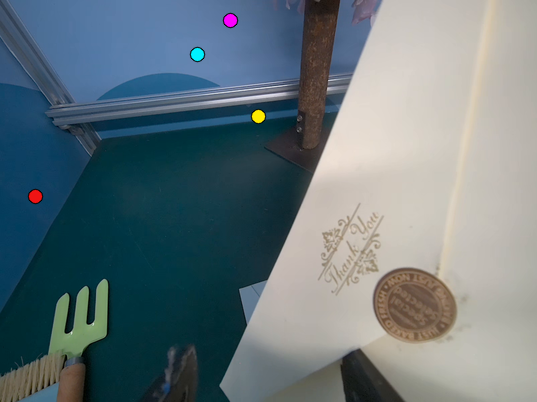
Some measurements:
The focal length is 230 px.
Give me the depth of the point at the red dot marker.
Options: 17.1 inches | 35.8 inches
17.1 inches
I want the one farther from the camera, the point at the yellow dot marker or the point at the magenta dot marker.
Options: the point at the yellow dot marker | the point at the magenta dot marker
the point at the yellow dot marker
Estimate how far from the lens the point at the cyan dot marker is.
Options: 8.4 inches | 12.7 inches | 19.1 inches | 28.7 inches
19.1 inches
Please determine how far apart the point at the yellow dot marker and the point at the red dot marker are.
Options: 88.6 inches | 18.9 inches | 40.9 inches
18.9 inches
